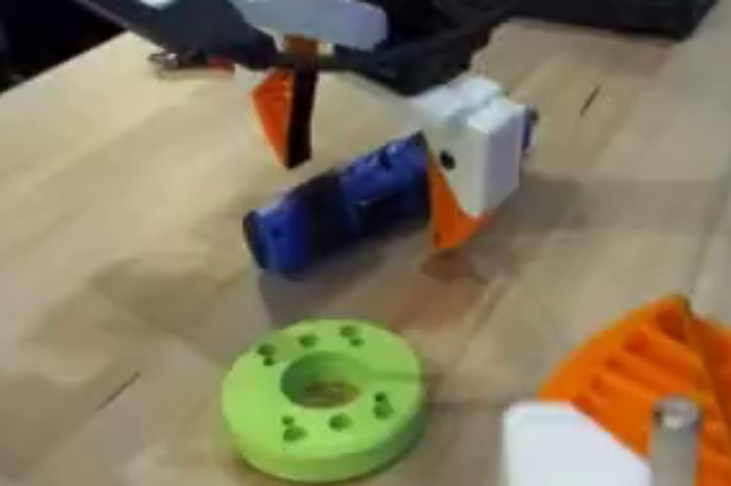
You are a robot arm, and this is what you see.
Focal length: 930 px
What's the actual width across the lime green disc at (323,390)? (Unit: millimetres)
85 mm.
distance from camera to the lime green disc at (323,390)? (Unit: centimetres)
42.3 cm.
